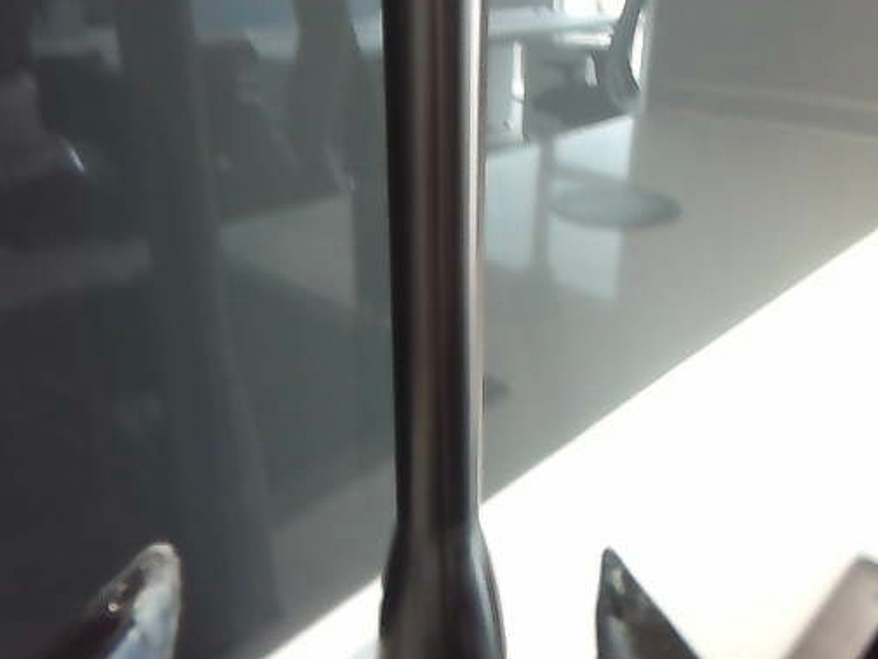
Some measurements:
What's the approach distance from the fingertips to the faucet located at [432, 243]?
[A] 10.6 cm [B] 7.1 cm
A
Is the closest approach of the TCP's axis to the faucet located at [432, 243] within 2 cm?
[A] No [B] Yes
B
